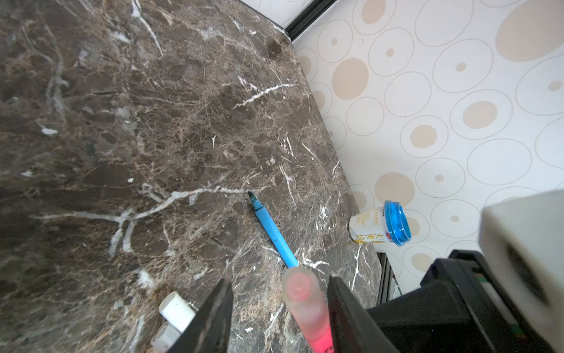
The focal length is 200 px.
[request] which one closer to camera, the surface at x=399, y=61 or the surface at x=159, y=72?
[reply] surface at x=159, y=72
[request] So how far away from us is the surface at x=76, y=18 in this picture (inches)? Digits only.
[reply] 6.8
[request] Checking: how far is the surface at x=399, y=61 from the surface at x=159, y=72 (inches)? Digits only.
[reply] 21.9
[request] what is distance between the surface at x=493, y=127 and the surface at x=370, y=33
Measure in inches. Digits only.
[reply] 14.2
[request] Taking 10 inches as the threshold, is the surface at x=370, y=33 beyond it from the camera? Write 1 for yes and 0 for no.
[reply] 1
[request] Is the surface at x=169, y=158 more than 10 inches from where the picture was taken? Write 1 for yes and 0 for no.
[reply] 0
[request] Along the viewing direction, how far away is the surface at x=347, y=146 (inches)? Digits only.
[reply] 24.8
[request] Compute the depth of the surface at x=493, y=127 in camera coordinates. Measure in inches. Digits only.
[reply] 17.7
